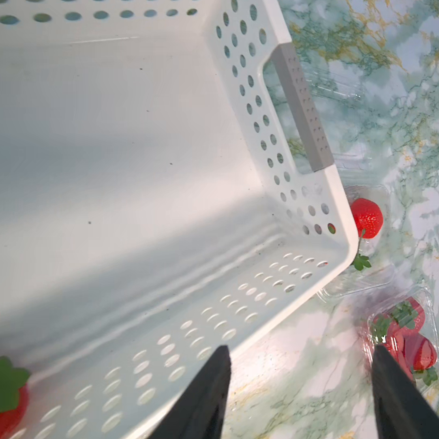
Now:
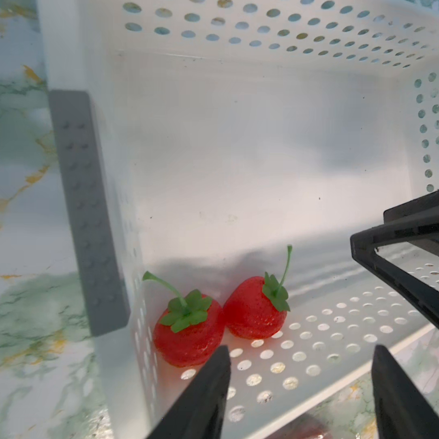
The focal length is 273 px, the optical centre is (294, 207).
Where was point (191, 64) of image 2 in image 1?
out of view
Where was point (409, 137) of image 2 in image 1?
[235, 105]
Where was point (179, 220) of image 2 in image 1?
out of view
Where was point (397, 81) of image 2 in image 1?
[202, 34]
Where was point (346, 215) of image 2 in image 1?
[156, 230]
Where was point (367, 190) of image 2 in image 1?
[186, 189]
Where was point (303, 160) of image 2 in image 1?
[50, 179]
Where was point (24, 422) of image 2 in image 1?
out of view
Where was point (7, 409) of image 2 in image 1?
out of view
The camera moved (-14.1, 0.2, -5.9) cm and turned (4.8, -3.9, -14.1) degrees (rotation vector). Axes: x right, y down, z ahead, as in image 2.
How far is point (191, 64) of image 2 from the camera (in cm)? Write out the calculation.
In image 1: out of view, so can't triangulate
Depth ≈ 19.3 cm
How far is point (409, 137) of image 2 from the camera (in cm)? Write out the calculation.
In image 1: (235, 105)
Lens distortion: small, but non-square pixels can throw off triangulation
Depth ≈ 29.8 cm
